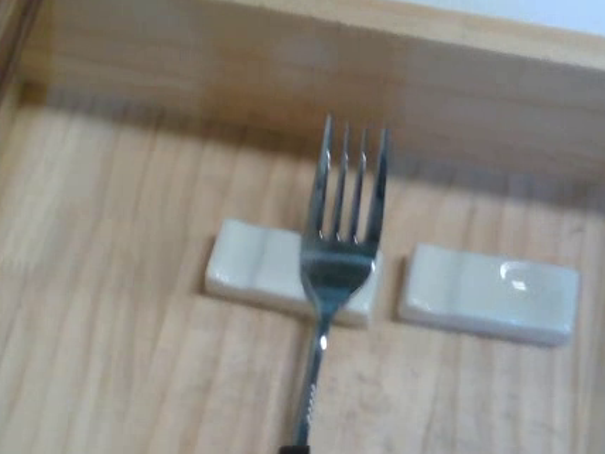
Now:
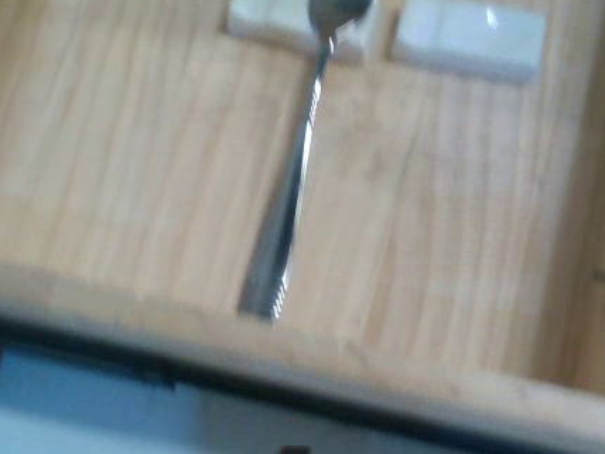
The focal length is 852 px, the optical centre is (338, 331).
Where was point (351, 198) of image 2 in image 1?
out of view
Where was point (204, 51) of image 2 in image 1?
[178, 316]
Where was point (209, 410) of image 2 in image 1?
out of view
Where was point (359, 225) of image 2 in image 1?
out of view
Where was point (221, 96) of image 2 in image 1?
[200, 373]
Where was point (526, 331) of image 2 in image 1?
out of view
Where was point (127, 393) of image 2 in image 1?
out of view
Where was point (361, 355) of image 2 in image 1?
out of view
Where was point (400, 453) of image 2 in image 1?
out of view
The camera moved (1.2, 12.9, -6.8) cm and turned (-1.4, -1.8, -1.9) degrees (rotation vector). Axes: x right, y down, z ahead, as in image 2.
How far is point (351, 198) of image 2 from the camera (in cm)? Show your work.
Same point in image 1: out of view, so can't triangulate
Depth ≈ 42.7 cm
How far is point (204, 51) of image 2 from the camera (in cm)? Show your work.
Same point in image 1: (178, 316)
Lens distortion: small
Corrected for the turn = (178, 316) rotated by (1.4, 1.8, 1.9) degrees = (206, 290)
Disparity in y = 290 − 51 = 239 px
Pixels from centre = 290 − 331 = -41 px
Depth = (focal length × move down − pixels from centre × move ahead) / disparity = (852 × 12.9 − (-41) × (-6.8)) / 239 = (10990.8 − 278.8) / 239 = 10712 / 239 = 44.8 cm
